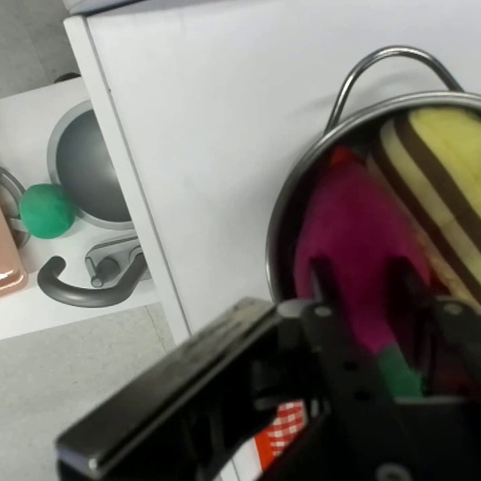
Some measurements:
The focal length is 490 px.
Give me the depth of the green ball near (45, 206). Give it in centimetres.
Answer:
Roughly 58.1 centimetres
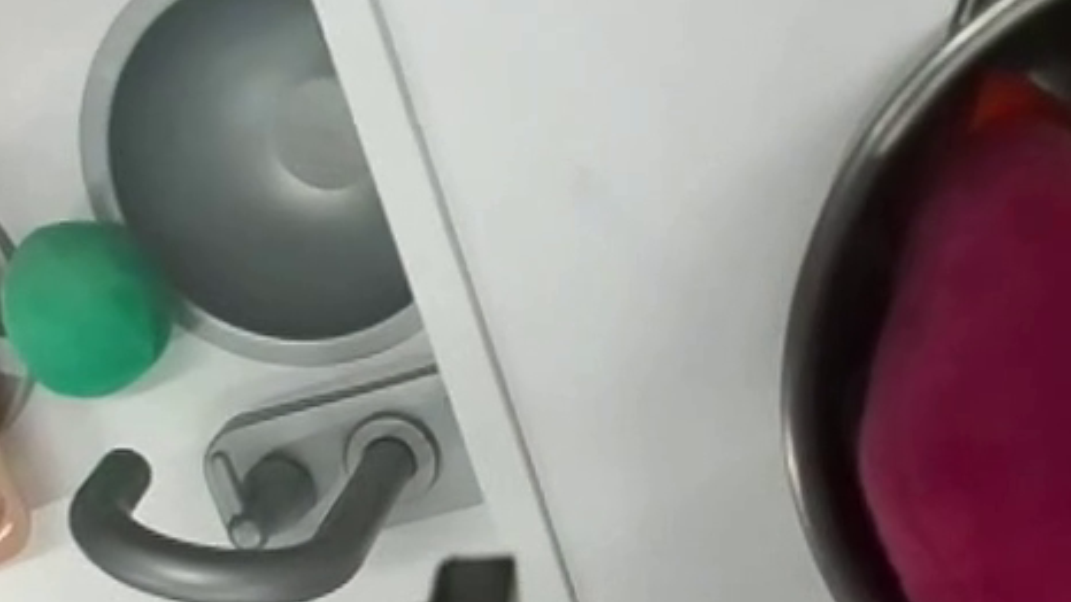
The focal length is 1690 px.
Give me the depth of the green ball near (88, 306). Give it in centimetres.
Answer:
Roughly 62.5 centimetres
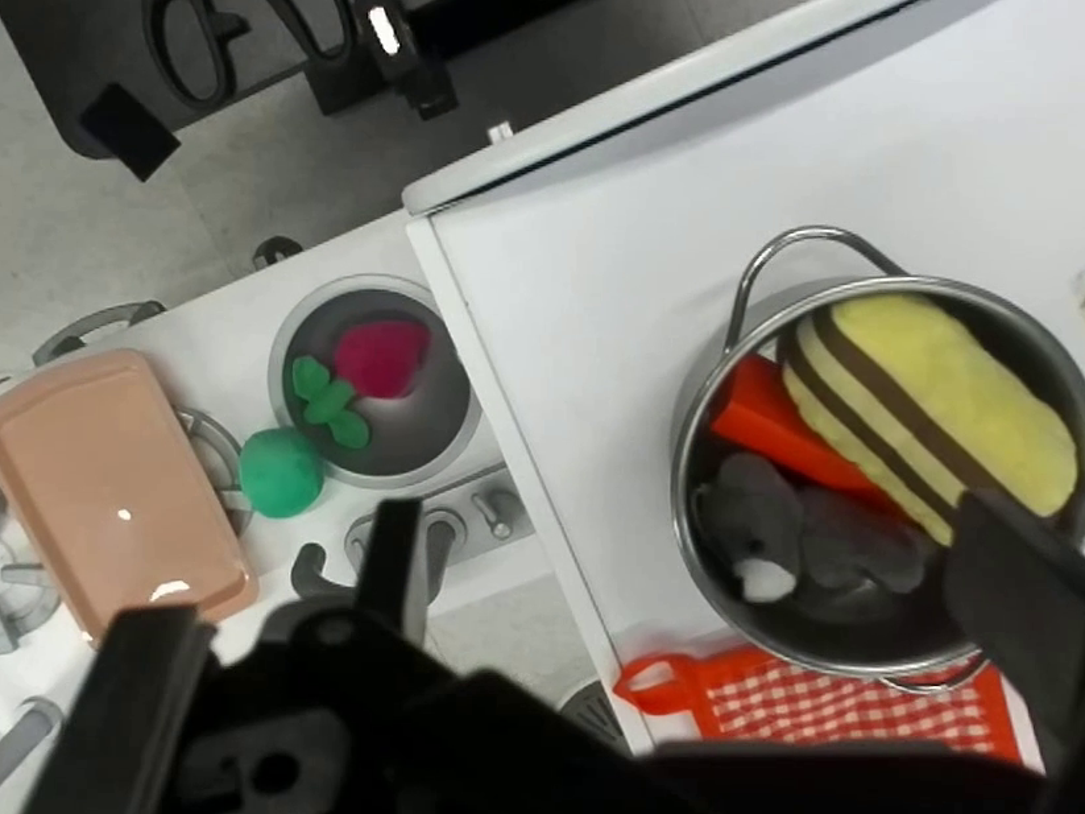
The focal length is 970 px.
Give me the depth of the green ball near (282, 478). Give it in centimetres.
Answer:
Roughly 70.2 centimetres
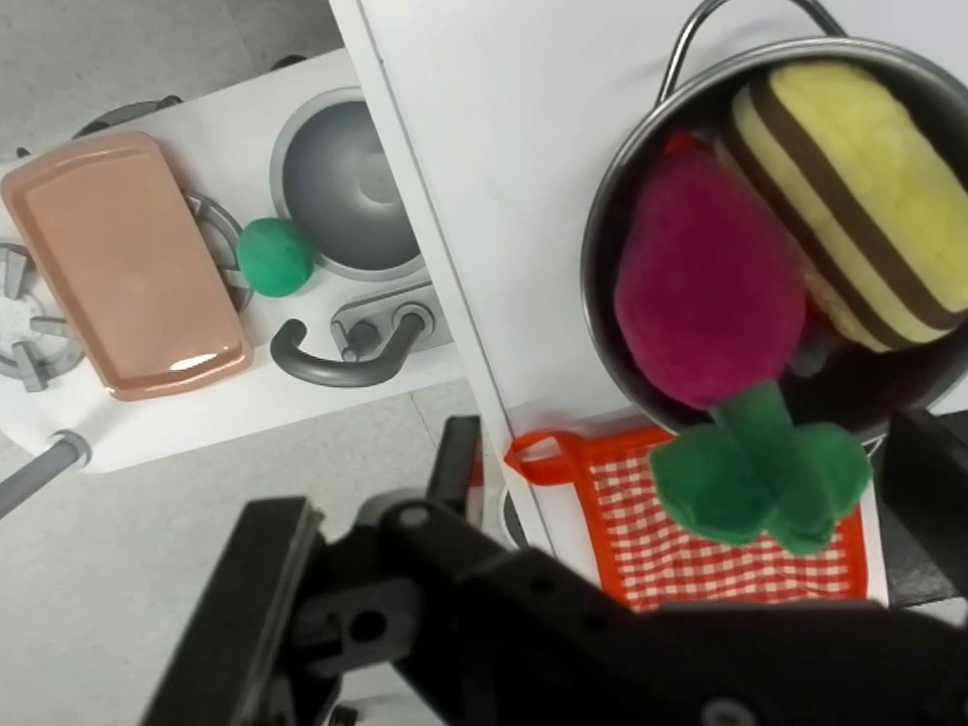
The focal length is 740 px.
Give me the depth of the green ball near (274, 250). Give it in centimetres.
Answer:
Roughly 61.4 centimetres
